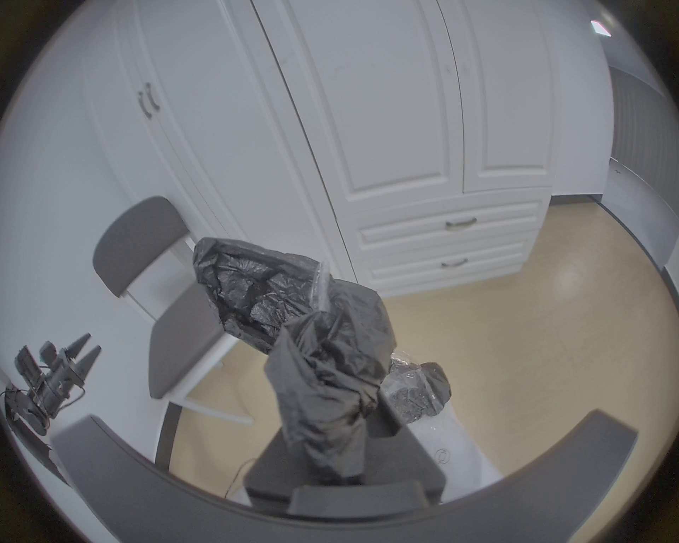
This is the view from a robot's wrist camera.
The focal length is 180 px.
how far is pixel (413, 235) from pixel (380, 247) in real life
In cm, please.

roughly 12.0cm

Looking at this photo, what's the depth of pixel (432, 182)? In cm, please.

roughly 45.0cm

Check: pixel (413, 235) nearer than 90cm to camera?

yes

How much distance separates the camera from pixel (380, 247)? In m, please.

roughly 0.625m

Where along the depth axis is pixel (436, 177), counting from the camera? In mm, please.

roughly 438mm

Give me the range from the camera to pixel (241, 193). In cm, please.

roughly 49.8cm

